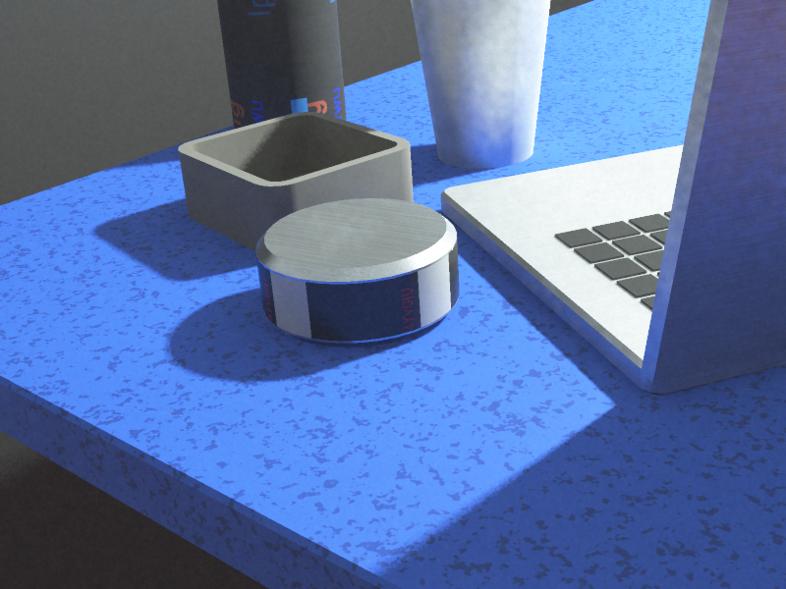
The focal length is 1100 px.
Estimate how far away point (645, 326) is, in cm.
41.6
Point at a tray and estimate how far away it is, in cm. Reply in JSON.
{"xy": [285, 158], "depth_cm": 62.2}
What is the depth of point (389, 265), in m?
0.429
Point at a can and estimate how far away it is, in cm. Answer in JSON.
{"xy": [359, 272], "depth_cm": 42.6}
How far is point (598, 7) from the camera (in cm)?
101.5
